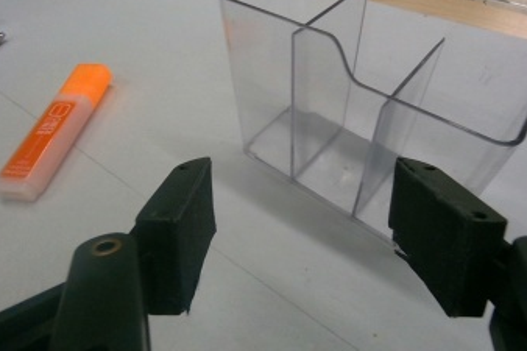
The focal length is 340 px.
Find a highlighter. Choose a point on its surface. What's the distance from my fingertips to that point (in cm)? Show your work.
Where the fingertips would meet: pixel (299, 183), depth ≈ 11.2 cm
Highlighter: pixel (24, 178), depth ≈ 19.5 cm
Forward = object depth - fingertip depth = 19.5 - 11.2 = 8.3 cm
Right of the fingertips ≈ -15.3 cm
Down from the fingertips ≈ 0.2 cm
Distance = √(forward² + right² + down²) = √(8.3² + (-15.3)² + 0.2²) = 17.4 cm
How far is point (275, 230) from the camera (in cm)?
18.5
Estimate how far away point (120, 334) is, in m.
0.047
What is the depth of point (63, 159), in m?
0.223
